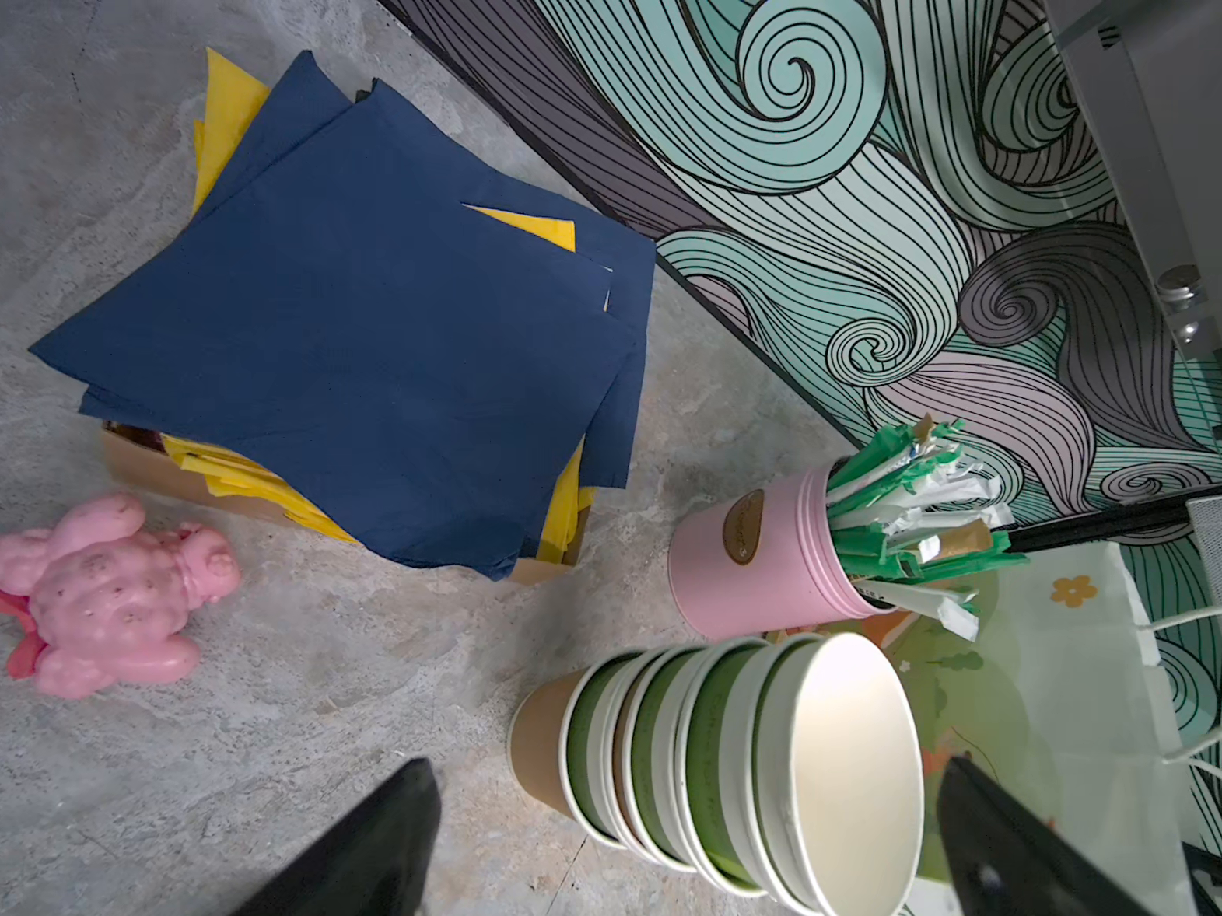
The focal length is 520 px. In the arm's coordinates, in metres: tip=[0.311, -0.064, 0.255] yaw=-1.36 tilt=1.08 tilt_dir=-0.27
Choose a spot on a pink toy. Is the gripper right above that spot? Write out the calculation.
Pink toy: at (111, 581)
Spot straight below the gripper: (360, 756)
Gap right in the image ~ -0.105 m
Gap up in the image ~ 0.058 m
Image right, in the arm's axes = (cos(yaw), sin(yaw)) = (cos(-1.36), sin(-1.36)) = (0.209, -0.978)
Image up, in the arm's axes = (-sin(yaw), cos(yaw)) = (0.978, 0.209)
Move = gap right * image right + gap up * image up = -0.105 * (0.209, -0.978) + 0.058 * (0.978, 0.209) = (0.035, 0.115) m
New position = tip + move = (0.311, -0.064) + (0.035, 0.115) = (0.346, 0.051) m
Distance to move = sqrt(0.035**2 + 0.115**2) = 0.120 m
Lined up (within 0.02 m)? 0.120 >= 0.02, so no
